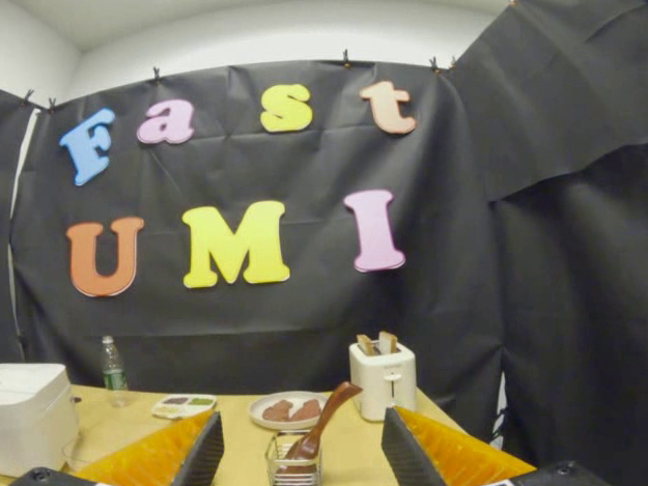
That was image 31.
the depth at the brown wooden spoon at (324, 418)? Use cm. 42.5
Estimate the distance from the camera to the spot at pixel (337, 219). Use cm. 115.7
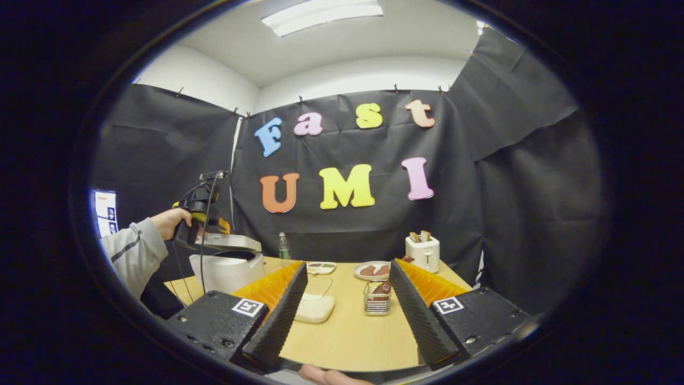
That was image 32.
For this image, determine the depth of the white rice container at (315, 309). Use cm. 42.4
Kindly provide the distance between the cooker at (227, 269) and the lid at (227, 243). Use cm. 12.1
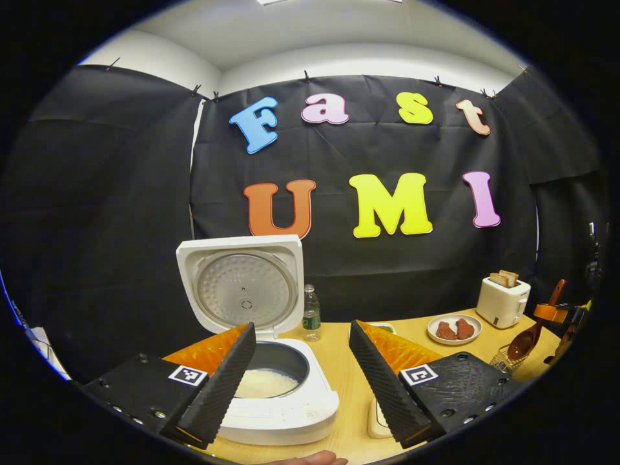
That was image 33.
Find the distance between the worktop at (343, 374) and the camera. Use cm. 38.4
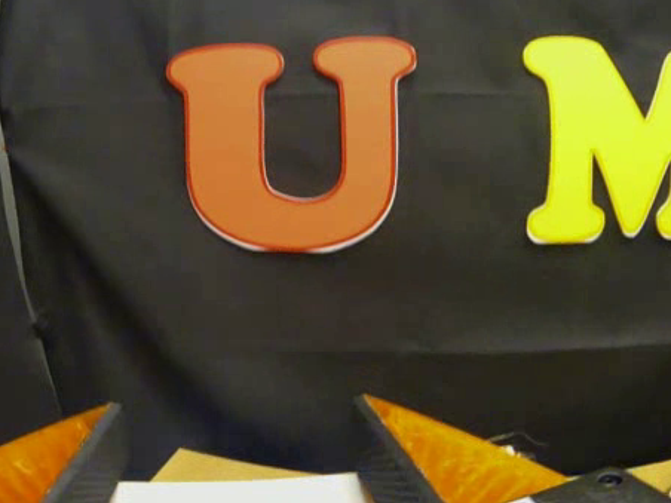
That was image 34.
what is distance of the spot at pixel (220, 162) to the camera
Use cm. 57.5
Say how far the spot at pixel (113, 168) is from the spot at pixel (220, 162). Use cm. 15.7
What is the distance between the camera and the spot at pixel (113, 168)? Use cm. 58.5
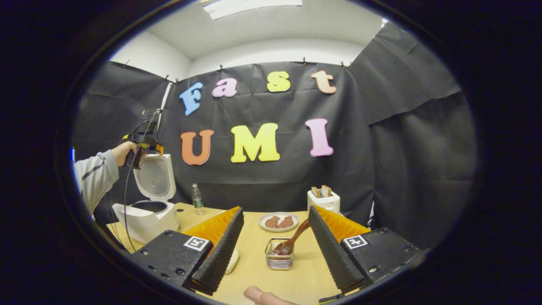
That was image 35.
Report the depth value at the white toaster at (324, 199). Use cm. 55.0
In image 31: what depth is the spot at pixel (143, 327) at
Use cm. 100.9
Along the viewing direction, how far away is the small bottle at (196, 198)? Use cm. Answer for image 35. 69.2
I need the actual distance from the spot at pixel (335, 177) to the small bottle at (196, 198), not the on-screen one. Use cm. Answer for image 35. 96.8
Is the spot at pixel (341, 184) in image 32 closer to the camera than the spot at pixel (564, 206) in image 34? No.
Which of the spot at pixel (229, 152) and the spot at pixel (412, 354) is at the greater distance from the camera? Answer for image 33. spot at pixel (229, 152)
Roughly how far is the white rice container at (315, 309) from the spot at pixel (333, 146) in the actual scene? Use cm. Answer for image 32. 115.0
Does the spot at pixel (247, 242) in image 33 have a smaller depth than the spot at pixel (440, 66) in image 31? Yes.
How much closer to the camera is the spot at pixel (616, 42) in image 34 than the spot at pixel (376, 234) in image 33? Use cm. 34.3
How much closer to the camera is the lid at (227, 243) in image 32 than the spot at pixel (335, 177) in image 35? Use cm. 57.7
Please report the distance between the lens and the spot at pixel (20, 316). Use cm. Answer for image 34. 62.6
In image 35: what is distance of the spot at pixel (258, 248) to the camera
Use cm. 41.1
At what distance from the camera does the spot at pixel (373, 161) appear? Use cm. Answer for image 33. 83.7
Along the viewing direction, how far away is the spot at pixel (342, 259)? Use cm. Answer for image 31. 112.3
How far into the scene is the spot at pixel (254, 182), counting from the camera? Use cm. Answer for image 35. 97.2
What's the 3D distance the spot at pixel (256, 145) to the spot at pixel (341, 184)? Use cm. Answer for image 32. 88.9
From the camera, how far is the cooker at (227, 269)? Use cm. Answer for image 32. 37.8
